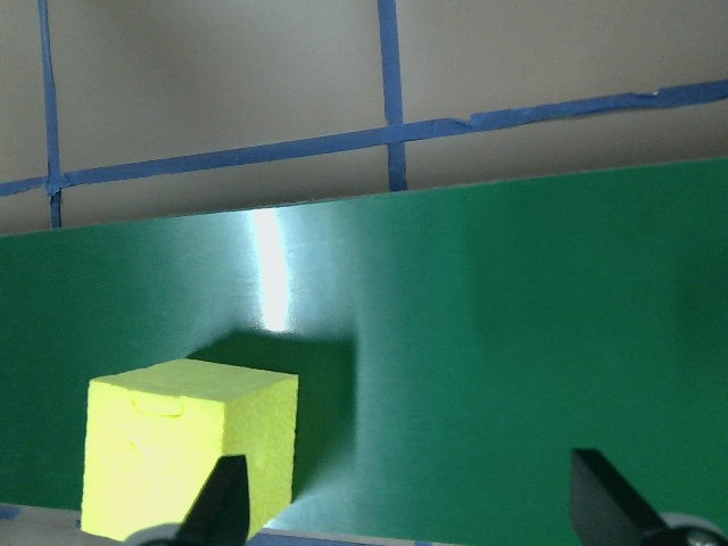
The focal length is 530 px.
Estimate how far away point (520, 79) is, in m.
0.27
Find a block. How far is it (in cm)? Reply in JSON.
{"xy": [188, 449], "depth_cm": 19.7}
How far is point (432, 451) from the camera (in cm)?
22.3
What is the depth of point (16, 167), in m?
0.37
